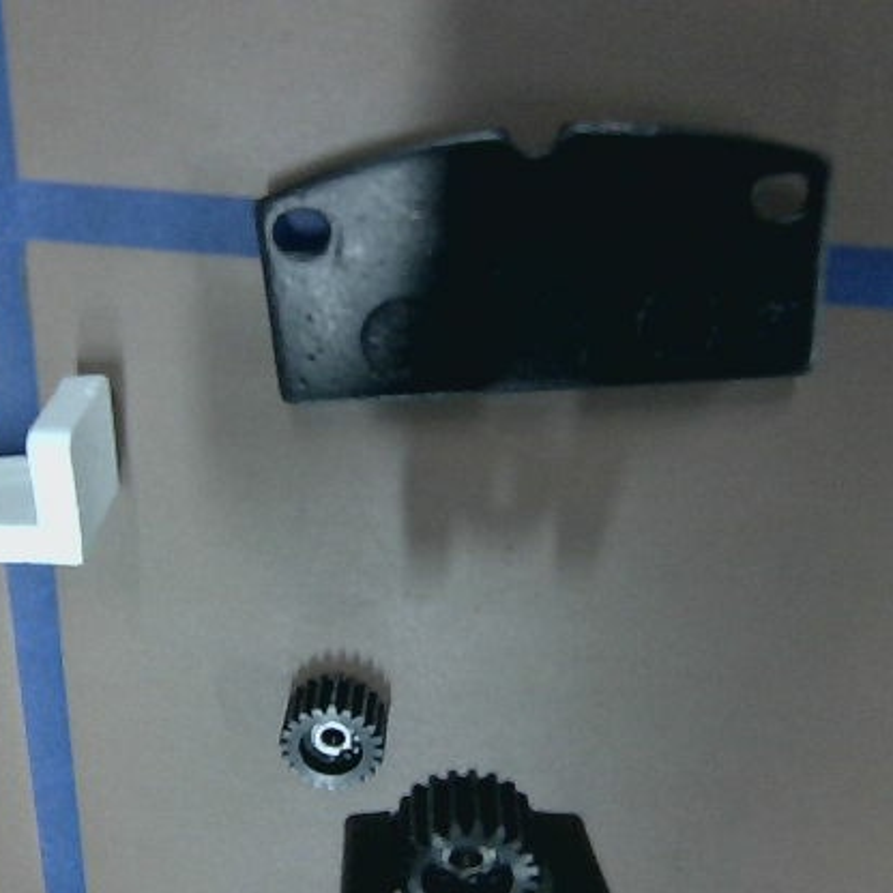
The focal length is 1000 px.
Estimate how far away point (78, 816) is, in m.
0.226
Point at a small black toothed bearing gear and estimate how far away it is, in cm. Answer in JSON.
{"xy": [464, 868], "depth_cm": 15.1}
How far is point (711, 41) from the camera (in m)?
0.151
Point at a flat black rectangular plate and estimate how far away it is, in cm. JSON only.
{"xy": [542, 267], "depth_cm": 15.6}
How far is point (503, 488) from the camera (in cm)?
18.5
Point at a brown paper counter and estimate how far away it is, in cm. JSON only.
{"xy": [808, 645], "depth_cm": 19.6}
